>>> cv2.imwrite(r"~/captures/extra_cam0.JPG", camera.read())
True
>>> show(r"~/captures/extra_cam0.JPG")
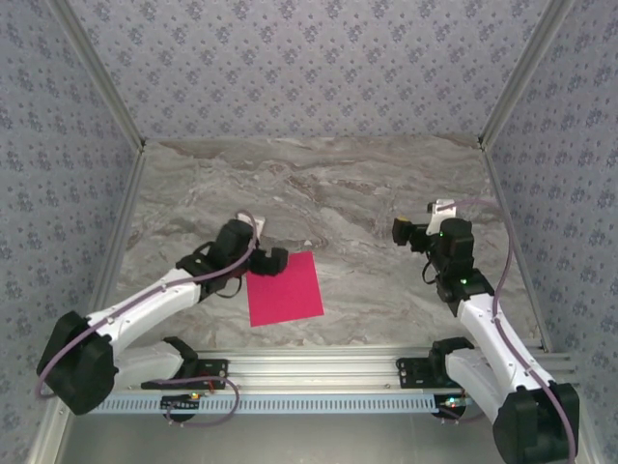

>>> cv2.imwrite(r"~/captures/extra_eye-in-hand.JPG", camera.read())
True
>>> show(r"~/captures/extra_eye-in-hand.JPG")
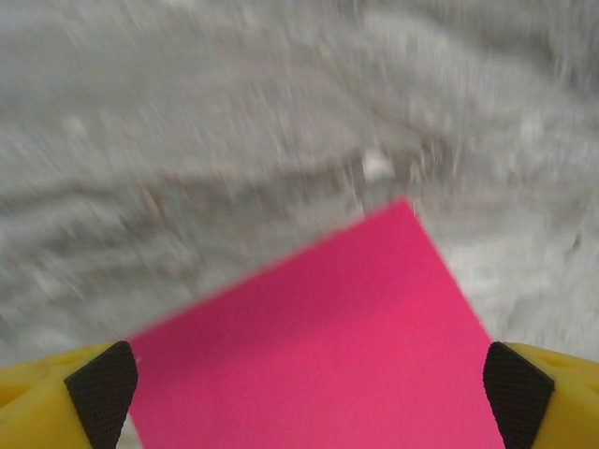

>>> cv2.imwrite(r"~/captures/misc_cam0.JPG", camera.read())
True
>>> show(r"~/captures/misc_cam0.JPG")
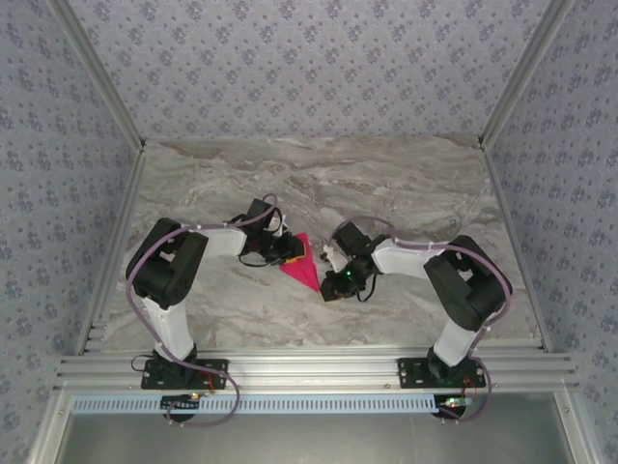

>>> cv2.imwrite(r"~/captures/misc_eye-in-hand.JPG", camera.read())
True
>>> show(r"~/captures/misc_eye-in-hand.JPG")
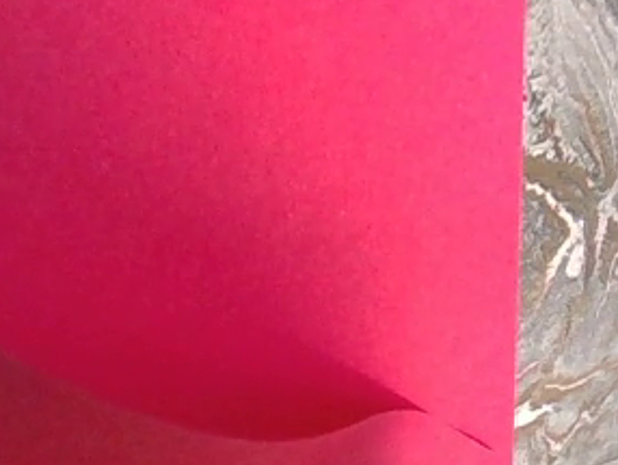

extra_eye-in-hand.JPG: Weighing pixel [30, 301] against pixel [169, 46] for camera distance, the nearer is pixel [30, 301].
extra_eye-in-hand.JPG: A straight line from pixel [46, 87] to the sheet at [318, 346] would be twenty-two centimetres long.
